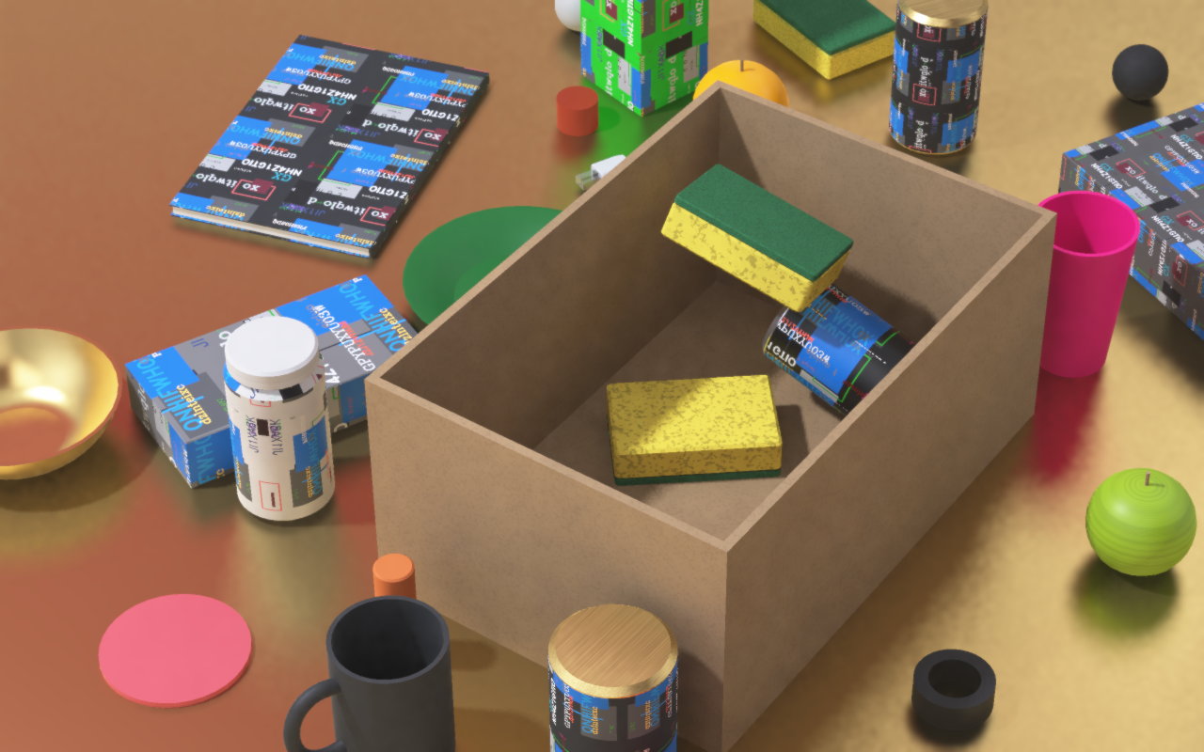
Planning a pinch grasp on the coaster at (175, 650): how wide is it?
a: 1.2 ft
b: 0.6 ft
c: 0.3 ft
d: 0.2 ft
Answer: c: 0.3 ft
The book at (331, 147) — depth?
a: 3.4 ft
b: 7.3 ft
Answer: b: 7.3 ft
